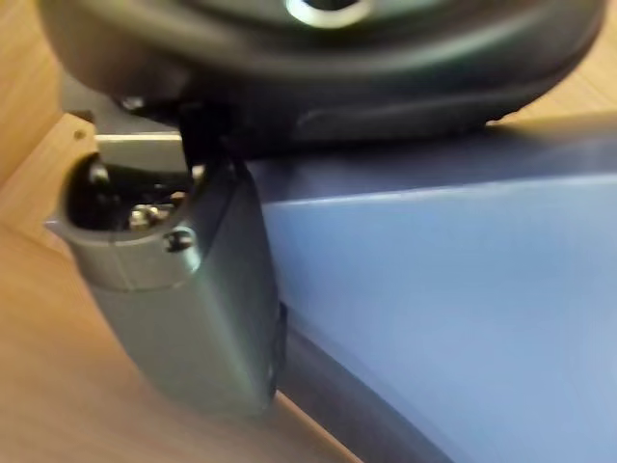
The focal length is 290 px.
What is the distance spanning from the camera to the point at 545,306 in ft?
0.253

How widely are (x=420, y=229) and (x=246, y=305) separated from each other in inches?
1.82

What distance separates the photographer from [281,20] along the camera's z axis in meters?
0.039

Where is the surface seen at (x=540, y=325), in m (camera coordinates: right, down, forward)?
(0.062, 0.025, 0.080)

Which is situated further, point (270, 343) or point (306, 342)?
point (306, 342)

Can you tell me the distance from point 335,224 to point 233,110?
0.118 ft

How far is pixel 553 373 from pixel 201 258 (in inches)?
4.19

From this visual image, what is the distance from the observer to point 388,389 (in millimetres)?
103

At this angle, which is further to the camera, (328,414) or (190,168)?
(328,414)

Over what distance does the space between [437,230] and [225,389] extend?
62 millimetres

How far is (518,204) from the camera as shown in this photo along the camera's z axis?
0.217ft

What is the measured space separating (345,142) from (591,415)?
0.390 feet

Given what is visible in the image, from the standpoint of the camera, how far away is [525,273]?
7.4cm

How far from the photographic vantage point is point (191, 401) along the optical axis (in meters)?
0.067

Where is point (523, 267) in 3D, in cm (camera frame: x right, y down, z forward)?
(5.2, 0.8, 7.3)

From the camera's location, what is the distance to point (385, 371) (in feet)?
0.323

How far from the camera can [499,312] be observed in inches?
3.17

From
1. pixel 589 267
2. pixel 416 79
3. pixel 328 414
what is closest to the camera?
pixel 416 79

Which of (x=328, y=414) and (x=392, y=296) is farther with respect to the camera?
(x=328, y=414)

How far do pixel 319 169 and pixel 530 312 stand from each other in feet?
0.226

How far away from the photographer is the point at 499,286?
7.7 cm

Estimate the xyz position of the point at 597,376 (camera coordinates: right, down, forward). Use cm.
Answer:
(8.5, 4.2, 8.5)

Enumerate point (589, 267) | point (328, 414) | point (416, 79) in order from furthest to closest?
point (328, 414) > point (589, 267) > point (416, 79)
